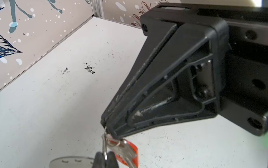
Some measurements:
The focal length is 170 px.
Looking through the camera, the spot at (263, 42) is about 10.1 centimeters away.
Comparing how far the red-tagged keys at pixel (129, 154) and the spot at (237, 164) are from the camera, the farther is the spot at (237, 164).
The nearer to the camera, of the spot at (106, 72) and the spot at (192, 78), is the spot at (192, 78).
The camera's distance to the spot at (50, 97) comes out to 50.0 centimeters.
